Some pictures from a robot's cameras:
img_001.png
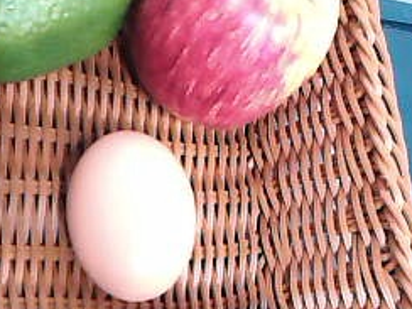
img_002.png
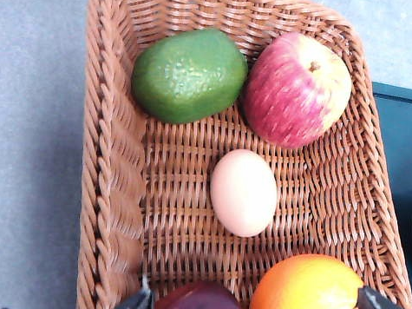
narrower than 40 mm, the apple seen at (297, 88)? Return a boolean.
false
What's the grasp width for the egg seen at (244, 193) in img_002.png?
44 mm
